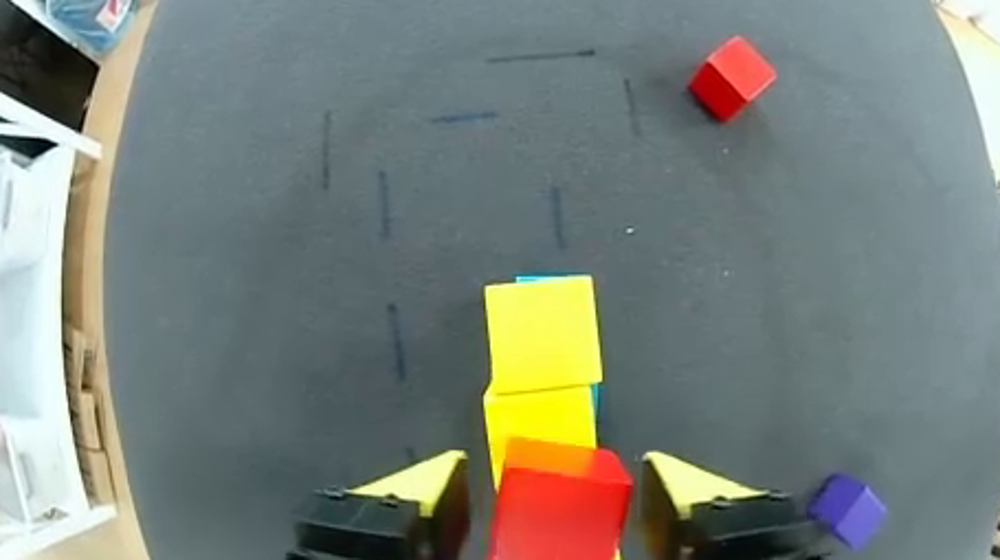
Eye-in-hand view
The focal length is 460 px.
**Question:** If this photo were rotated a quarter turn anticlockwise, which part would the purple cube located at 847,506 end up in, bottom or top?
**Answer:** Top

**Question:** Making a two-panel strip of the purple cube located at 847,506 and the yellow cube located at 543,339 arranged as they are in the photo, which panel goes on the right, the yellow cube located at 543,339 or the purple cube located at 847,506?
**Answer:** The purple cube

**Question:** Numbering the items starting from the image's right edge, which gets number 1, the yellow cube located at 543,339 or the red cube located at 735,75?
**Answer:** The red cube

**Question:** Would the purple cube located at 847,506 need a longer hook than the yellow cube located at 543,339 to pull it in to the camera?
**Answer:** Yes

